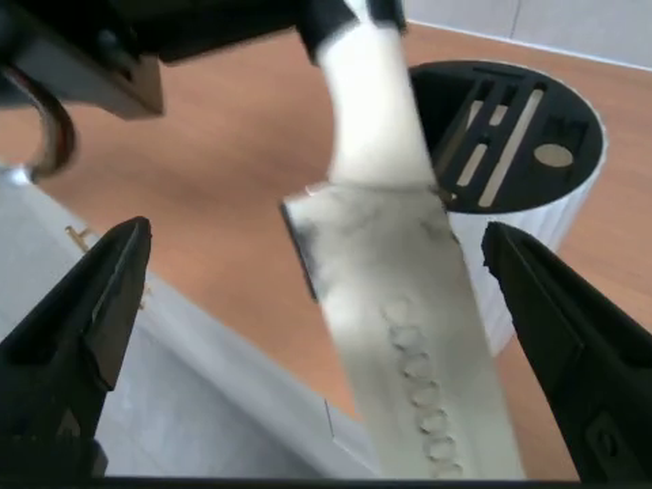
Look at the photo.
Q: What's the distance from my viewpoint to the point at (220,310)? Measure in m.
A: 0.455 metres
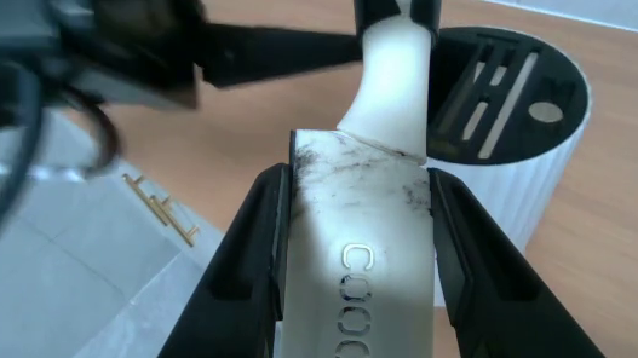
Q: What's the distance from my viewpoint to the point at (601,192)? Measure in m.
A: 0.435 metres
